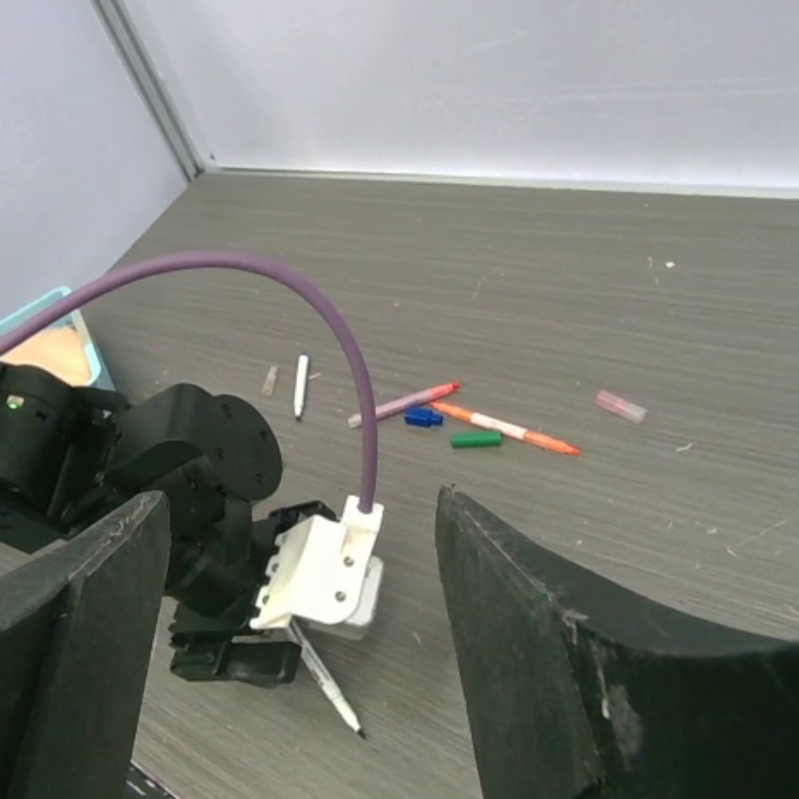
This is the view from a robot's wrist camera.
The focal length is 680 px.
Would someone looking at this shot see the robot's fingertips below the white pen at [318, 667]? No.
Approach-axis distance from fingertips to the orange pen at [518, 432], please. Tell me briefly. 267 mm ahead.
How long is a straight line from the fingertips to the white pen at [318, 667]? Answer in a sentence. The white pen at [318, 667] is 378 mm away.
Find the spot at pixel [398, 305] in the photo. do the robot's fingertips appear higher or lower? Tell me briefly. The robot's fingertips are lower in the photo.
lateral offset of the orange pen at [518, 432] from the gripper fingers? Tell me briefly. About 178 mm right, I think.
